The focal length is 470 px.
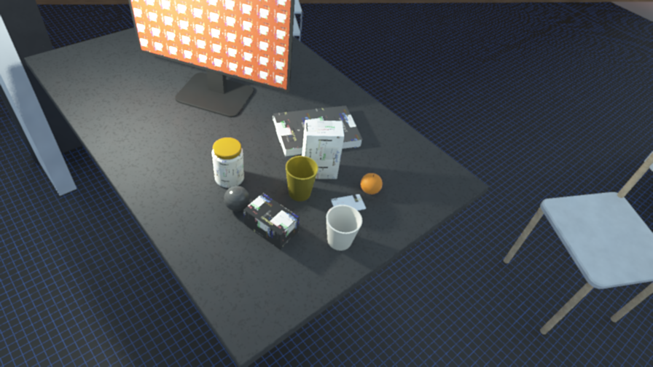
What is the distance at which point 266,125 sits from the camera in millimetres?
1495

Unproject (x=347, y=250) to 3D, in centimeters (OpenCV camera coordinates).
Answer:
(5.5, 17.2, 120.8)

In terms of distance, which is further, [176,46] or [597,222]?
[597,222]

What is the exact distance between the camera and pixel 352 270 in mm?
1170

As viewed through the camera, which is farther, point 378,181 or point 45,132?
point 45,132

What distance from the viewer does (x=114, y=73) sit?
1.59 m

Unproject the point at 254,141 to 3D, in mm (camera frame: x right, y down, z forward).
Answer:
(-219, -128, 1441)

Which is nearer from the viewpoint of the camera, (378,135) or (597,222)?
(378,135)

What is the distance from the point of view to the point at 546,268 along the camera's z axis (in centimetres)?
239.7

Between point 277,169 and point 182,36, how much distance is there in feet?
1.65

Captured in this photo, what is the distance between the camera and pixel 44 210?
7.626 feet

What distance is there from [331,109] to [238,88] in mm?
328

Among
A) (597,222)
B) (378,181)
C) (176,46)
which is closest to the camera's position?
(378,181)

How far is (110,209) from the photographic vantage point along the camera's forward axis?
7.765 feet

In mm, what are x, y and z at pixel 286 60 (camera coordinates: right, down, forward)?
(-116, -361, 1379)

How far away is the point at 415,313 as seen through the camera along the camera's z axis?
7.065 feet

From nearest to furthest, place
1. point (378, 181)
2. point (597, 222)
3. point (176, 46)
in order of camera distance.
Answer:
point (378, 181), point (176, 46), point (597, 222)

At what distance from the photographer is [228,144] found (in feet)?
4.08

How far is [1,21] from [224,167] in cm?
118.2

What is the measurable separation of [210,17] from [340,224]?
703mm

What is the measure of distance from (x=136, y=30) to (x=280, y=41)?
1.593 feet

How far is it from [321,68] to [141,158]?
2.390 ft

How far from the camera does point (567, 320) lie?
2210 millimetres
